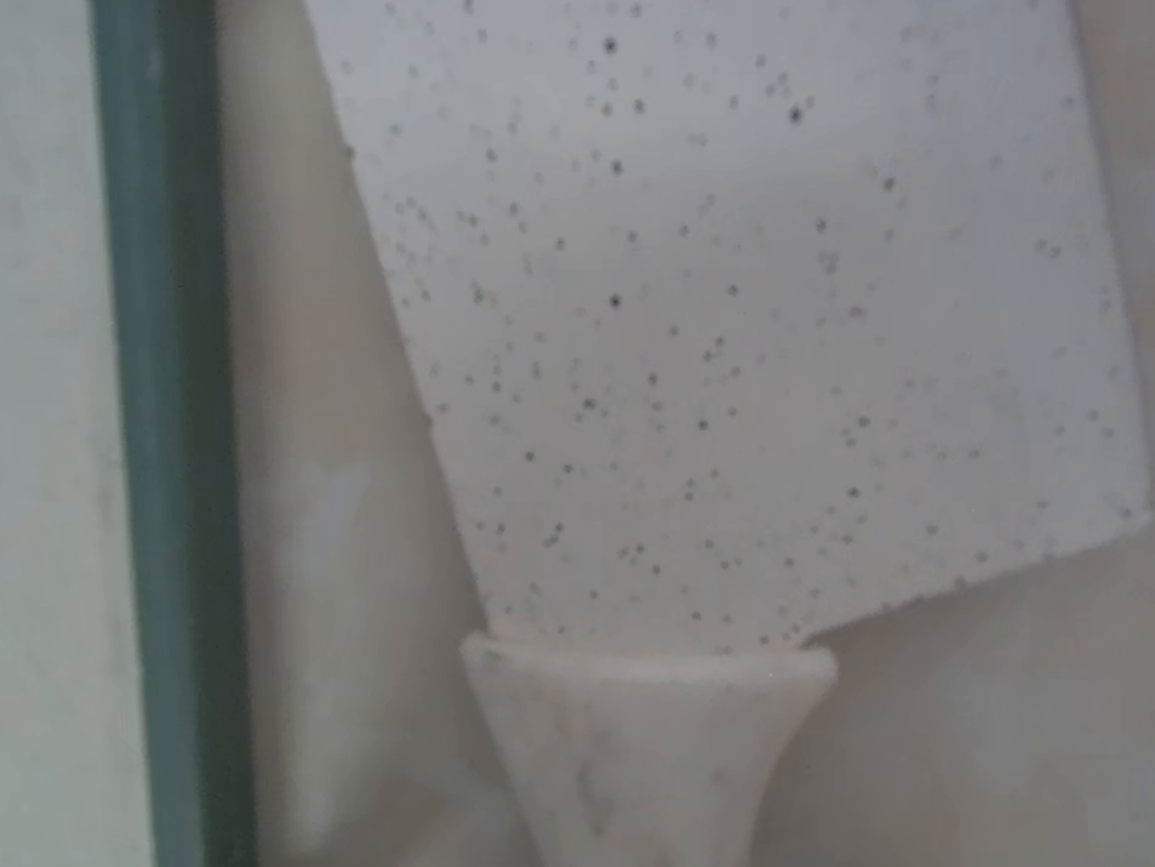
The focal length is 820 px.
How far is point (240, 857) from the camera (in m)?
0.092
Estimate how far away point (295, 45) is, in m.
0.081
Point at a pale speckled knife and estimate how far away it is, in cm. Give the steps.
Pixel: (716, 229)
Edges: (447, 478), (1121, 304)
Apparent span = sqrt((1121 - 447)^2 + (478 - 304)^2) = 696 px
Physical span ≈ 6.7 cm
Depth = focal length * physical span / apparent span = 820 * 6.7 / 696 = 7.9 cm
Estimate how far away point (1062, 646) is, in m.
0.089
